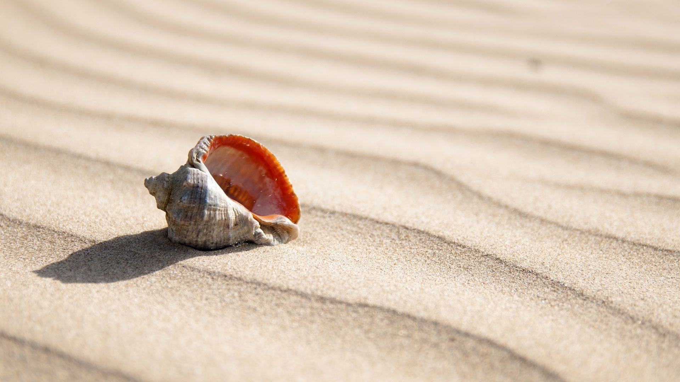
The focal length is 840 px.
Between the seashell at [227, 196] and the spot at [548, 227], the distance is 182 mm.
In the depth comparison of the seashell at [227, 196] and the spot at [194, 302], the closer one is the spot at [194, 302].
A string stretched from the spot at [194, 302] to the spot at [121, 162] would measure 165 mm.
The picture puts the spot at [368, 296] at a depth of 400 mm.
Seen from the camera, the spot at [548, 227] lies at a depth of 478 mm.
The camera is separated from the spot at [121, 162] by 527 mm.
